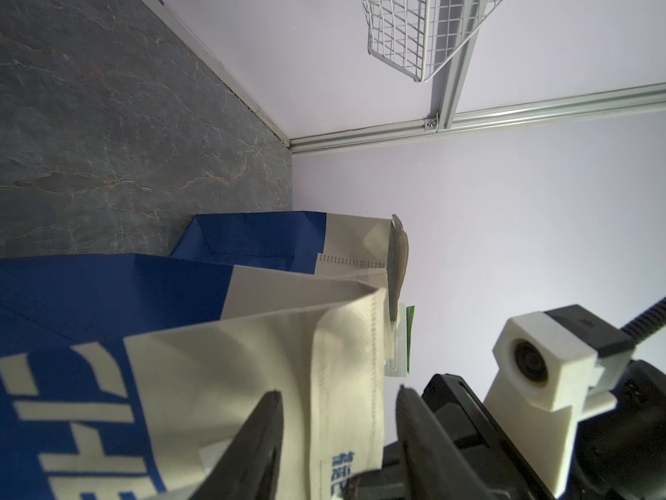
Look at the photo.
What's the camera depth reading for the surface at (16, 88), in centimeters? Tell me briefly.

Its depth is about 21.3 centimetres.

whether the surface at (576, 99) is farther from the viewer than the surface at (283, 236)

Yep

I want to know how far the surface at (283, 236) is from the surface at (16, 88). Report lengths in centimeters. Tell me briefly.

Roughly 24.1 centimetres.

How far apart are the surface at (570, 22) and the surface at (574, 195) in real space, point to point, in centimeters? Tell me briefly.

Approximately 34.8 centimetres.

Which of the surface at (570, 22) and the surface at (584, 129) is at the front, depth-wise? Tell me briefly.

Going with the surface at (570, 22).

